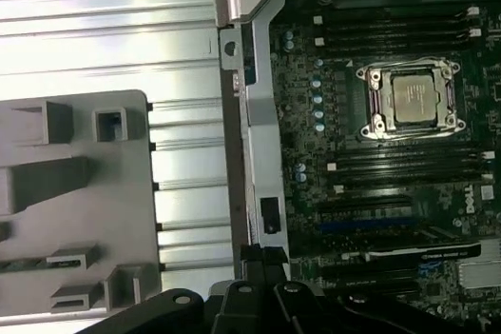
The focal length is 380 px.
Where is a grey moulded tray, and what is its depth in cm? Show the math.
Pixel: (46, 210)
Opposite edges: (36, 99), (48, 312)
Size in the image = √((48 - 36)² + (312 - 99)²) = 213 px
Physical size ≈ 20.5 cm
Depth = focal length · physical size / size in the image = 380 · 20.5 / 213 = 36.6 cm
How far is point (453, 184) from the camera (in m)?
0.359
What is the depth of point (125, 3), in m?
0.379
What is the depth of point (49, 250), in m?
0.361
